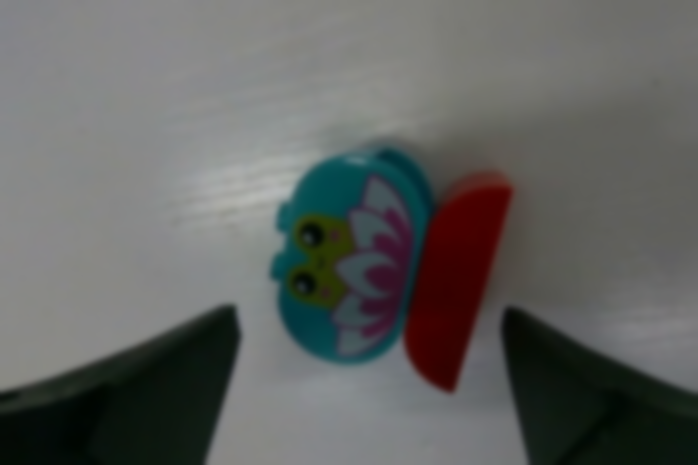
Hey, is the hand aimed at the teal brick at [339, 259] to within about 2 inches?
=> yes
